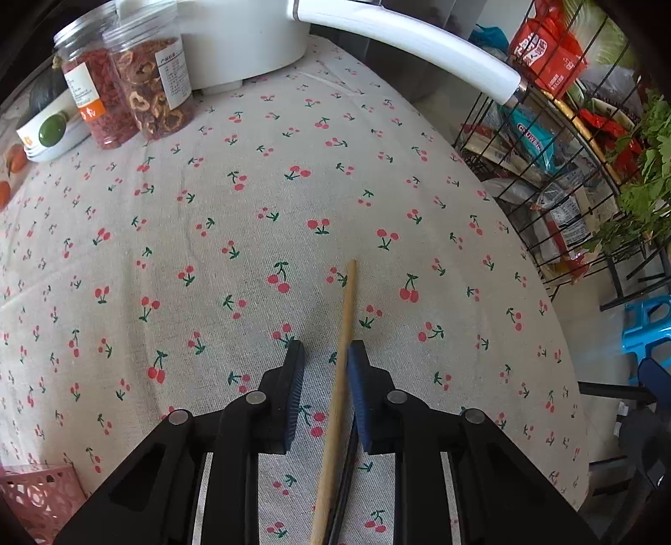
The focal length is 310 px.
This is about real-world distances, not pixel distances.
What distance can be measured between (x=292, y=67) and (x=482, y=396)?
1.189ft

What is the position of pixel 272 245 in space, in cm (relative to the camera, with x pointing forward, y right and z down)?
(14.6, -3.2, -2.2)

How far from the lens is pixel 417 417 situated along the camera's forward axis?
6.1cm

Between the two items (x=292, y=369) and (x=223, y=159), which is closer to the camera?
(x=292, y=369)

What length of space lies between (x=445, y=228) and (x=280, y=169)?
0.124m

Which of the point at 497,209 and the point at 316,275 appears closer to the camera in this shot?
the point at 316,275

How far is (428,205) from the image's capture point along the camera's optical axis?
0.174m

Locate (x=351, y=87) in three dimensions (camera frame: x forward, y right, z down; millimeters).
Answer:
(218, 26, -210)

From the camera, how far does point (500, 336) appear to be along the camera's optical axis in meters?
0.145

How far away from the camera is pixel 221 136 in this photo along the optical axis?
0.559 ft

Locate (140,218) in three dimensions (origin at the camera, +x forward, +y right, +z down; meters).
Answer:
(0.138, -0.128, -0.045)

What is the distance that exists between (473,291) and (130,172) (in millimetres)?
274

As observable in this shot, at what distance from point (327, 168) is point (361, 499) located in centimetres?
21.2

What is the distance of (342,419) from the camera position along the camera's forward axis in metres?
0.118

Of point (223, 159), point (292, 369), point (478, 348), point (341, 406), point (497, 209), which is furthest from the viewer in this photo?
point (497, 209)

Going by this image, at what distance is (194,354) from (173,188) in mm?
116

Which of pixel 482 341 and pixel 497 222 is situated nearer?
pixel 482 341

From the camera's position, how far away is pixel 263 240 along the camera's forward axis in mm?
147

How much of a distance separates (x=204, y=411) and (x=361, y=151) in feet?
0.672

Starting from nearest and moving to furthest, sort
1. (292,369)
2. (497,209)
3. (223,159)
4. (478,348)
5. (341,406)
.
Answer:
(292,369) < (341,406) < (478,348) < (223,159) < (497,209)

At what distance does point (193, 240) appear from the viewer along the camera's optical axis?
0.459 feet

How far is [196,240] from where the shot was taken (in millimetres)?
140

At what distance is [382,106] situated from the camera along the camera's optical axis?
0.698ft
